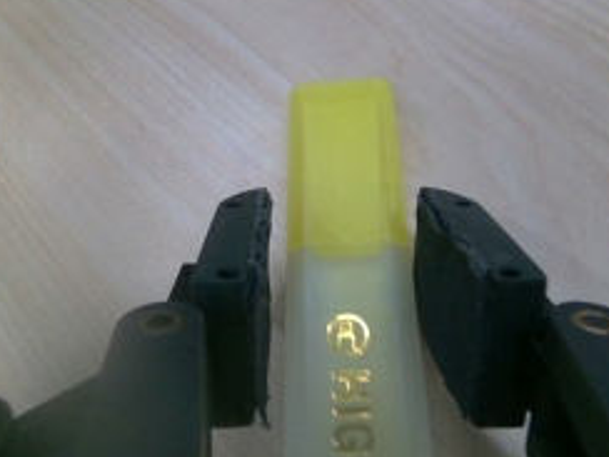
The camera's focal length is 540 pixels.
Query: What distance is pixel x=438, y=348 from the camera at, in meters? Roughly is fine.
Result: Depth: 0.08 meters.
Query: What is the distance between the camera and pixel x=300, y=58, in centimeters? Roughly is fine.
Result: The camera is 14 centimeters from pixel x=300, y=58.
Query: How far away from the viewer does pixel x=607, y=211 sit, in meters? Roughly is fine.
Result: 0.11 meters.
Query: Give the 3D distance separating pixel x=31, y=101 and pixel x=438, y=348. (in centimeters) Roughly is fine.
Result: Somewhere around 12 centimeters.
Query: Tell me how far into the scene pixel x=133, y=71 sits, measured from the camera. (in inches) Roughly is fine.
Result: It's about 6 inches away.
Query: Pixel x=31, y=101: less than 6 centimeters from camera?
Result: No
